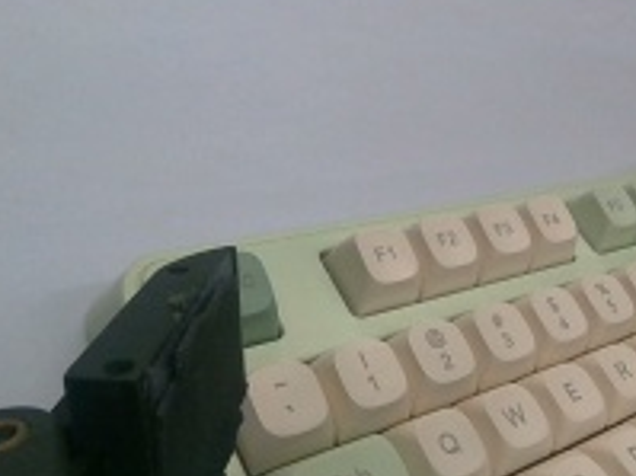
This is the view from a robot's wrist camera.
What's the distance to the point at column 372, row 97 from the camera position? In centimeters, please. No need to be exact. 29 centimeters from the camera.
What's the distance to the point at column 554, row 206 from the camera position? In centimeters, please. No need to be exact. 19 centimeters from the camera.
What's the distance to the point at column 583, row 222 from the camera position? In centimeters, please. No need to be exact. 20 centimeters from the camera.
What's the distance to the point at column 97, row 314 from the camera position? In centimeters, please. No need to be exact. 17 centimeters from the camera.
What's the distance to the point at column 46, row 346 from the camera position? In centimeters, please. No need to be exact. 17 centimeters from the camera.
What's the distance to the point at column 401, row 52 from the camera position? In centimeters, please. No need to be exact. 32 centimeters from the camera.
